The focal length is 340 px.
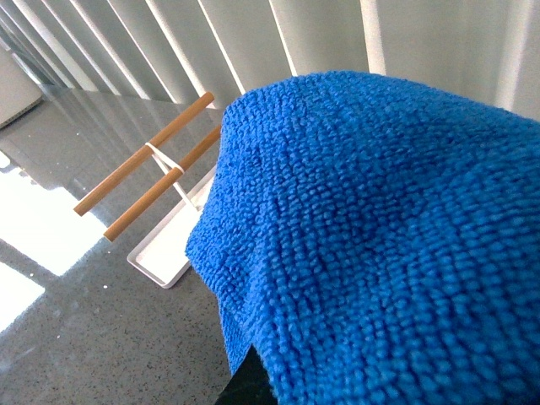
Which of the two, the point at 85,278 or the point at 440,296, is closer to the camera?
the point at 440,296

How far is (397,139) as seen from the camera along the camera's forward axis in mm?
67

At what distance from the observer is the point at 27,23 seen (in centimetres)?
104.5

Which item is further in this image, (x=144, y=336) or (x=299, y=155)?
(x=144, y=336)

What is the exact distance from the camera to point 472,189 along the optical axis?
61 millimetres

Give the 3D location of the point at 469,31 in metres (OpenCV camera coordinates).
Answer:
(0.241, -0.212, 0.402)

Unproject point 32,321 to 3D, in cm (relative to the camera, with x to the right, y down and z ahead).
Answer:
(-35.4, 17.1, 49.5)

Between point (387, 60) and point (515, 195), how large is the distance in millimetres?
442

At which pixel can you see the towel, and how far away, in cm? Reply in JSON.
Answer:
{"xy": [380, 237], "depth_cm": 6.3}

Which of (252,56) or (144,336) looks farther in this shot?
(252,56)

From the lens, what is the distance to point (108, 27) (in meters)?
0.805

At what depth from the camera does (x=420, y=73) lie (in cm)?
45.1

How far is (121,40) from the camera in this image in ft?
2.678

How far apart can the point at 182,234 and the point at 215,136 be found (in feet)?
0.515

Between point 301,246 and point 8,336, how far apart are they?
609mm

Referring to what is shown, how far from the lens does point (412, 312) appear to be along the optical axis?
5.6 centimetres

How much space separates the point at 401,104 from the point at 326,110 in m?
0.016

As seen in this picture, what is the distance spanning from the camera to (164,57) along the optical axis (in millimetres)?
765
